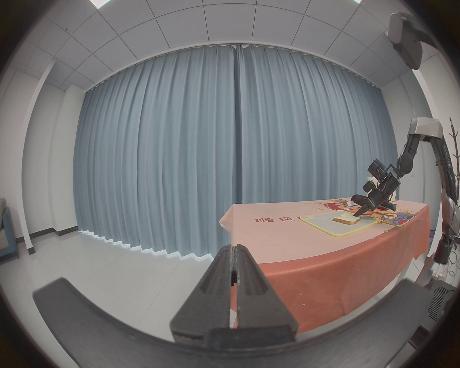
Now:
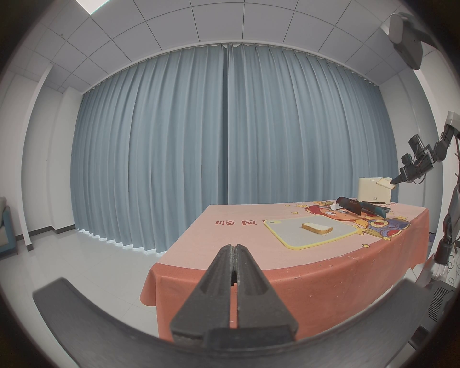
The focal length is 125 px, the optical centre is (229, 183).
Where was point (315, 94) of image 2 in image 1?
[323, 96]
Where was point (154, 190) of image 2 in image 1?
[165, 190]
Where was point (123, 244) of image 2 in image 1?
[131, 246]
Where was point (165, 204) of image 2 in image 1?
[177, 204]
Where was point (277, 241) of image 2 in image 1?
[322, 232]
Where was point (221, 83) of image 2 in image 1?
[233, 84]
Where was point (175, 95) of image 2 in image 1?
[185, 94]
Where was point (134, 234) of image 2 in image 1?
[142, 235]
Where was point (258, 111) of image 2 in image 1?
[270, 112]
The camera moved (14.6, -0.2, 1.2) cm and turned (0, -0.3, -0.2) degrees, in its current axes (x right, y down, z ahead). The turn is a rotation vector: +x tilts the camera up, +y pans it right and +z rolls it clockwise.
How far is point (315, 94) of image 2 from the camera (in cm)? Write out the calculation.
In image 1: (323, 96)
Lens distortion: too large to triangulate
Depth by eye ≈ 116.1 cm
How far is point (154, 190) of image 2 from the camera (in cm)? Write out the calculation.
In image 1: (165, 190)
Lens distortion: too large to triangulate
Depth by eye ≈ 128.6 cm
